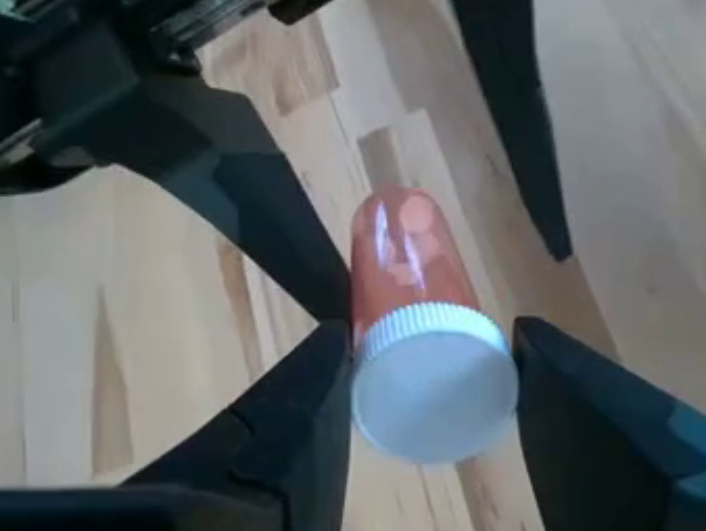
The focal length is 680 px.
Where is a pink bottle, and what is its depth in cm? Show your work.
Position in the image: (404, 272)
Edge pixels: (354, 326), (496, 323)
Size in the image = √((496 − 354)² + (326 − 323)²) = 142 px
Real size ≈ 2.3 cm
Depth = focal length × real size / size in the image = 680 × 2.3 / 142 = 11.0 cm
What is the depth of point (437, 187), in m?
0.360
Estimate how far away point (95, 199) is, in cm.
45.8
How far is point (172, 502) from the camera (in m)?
0.035
